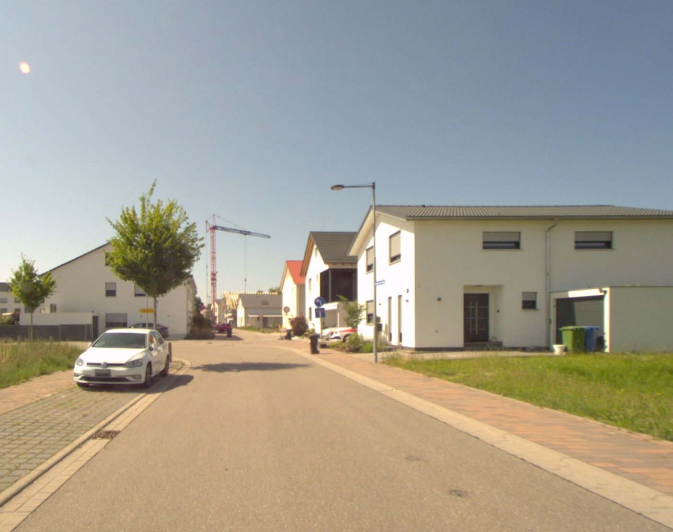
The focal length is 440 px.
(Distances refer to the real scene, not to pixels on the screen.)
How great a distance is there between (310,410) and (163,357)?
5.71 m

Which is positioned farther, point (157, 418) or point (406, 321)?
point (406, 321)

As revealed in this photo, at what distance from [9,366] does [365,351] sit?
14651 mm

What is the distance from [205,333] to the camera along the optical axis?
39.5 metres

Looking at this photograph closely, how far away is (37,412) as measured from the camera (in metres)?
6.96

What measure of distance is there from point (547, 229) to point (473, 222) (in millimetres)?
3414

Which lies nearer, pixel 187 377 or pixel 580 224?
pixel 187 377

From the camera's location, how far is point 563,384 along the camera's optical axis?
12.2 metres

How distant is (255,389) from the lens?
10575 millimetres

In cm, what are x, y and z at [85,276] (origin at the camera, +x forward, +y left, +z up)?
(3617, 2290, -70)

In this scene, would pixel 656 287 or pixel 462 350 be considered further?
pixel 656 287

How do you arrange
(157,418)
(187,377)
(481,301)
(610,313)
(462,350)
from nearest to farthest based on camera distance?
(157,418), (187,377), (610,313), (462,350), (481,301)

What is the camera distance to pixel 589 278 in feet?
71.1

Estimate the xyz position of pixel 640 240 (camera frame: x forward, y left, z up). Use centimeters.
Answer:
(2236, -1248, 84)

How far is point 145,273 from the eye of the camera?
568 inches

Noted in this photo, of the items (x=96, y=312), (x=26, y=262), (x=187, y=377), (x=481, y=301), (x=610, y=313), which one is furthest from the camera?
(x=96, y=312)

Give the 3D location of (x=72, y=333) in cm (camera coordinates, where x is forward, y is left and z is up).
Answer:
(3118, 2128, -519)

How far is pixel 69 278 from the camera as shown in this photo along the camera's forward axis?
117 feet

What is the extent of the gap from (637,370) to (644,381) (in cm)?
72

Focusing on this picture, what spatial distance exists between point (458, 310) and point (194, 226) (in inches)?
464

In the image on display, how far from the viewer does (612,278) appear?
863 inches

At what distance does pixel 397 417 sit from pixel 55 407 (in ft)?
21.7

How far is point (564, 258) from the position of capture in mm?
21522
